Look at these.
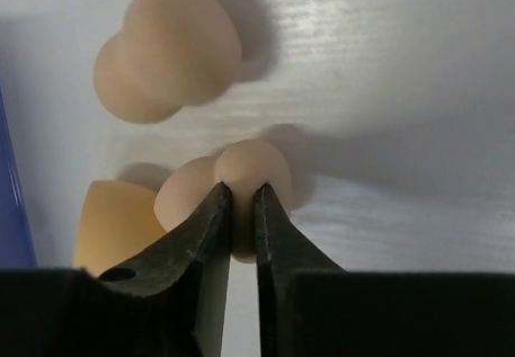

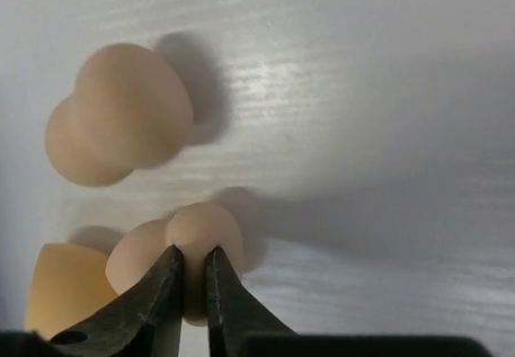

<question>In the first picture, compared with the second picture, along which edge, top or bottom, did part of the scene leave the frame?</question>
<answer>top</answer>
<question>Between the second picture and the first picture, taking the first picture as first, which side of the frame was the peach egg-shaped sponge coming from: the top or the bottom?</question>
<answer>the top</answer>
